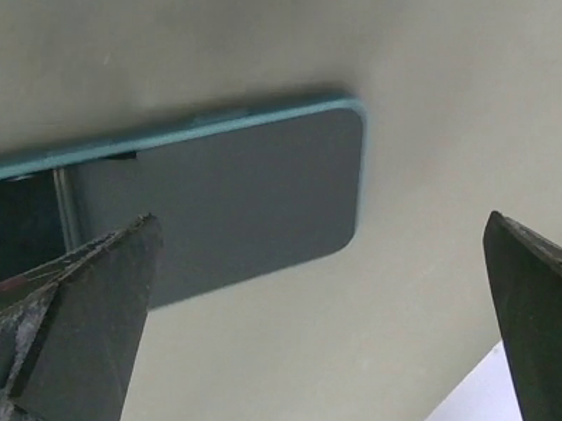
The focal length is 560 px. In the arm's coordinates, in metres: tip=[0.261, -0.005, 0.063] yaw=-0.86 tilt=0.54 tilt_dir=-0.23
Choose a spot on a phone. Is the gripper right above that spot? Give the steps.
Phone: pixel (253, 189)
Going straight down, the gripper lands at: (265, 149)
Gap right in the image ≈ -0.005 m
Gap up in the image ≈ -0.015 m
Image right, in the arm's axes = (cos(yaw), sin(yaw)) = (cos(-0.86), sin(-0.86)) = (0.652, -0.758)
Image up, in the arm's axes = (-sin(yaw), cos(yaw)) = (0.758, 0.652)
Move = gap right × image right + gap up × image up = -0.005 × (0.652, -0.758) + (-0.015) × (0.758, 0.652) = (-0.015, -0.006) m
Goal = tip + move = (0.261, -0.005) + (-0.015, -0.006) = (0.246, -0.011) m
Length of the move = √((-0.015)² + (-0.006)²) = 0.016 m
Lined up (within 0.02 m)? 0.016 < 0.02, so yes
